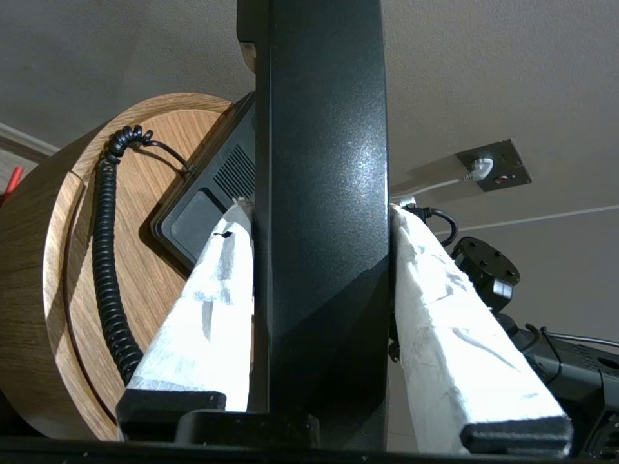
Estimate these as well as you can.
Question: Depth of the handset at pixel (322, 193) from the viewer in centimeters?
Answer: I'd say 10.7 centimetres.

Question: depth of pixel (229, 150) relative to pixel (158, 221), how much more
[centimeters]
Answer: Roughly 5.5 centimetres farther from the camera.

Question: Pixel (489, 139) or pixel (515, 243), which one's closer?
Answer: Closer: pixel (489, 139)

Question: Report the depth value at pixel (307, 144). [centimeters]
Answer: Somewhere near 10.7 centimetres.

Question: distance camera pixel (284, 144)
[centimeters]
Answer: Pixel (284, 144) sits about 10.6 centimetres away.

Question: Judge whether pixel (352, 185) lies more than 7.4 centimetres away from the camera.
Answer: yes

